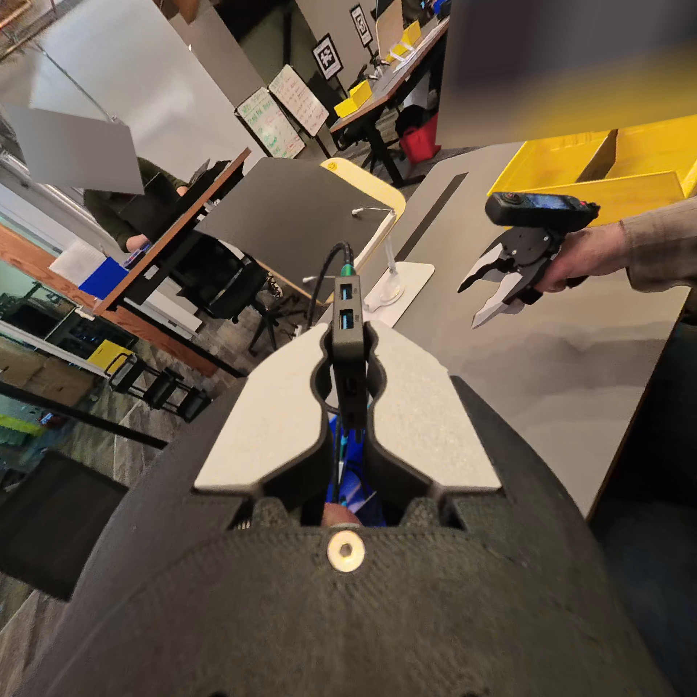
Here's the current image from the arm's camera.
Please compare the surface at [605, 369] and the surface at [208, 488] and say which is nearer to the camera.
The surface at [208, 488].

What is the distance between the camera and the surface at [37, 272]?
2032 millimetres.

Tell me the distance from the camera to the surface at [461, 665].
38 millimetres.

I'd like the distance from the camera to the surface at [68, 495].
881 millimetres.

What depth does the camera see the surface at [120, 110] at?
3477 millimetres.

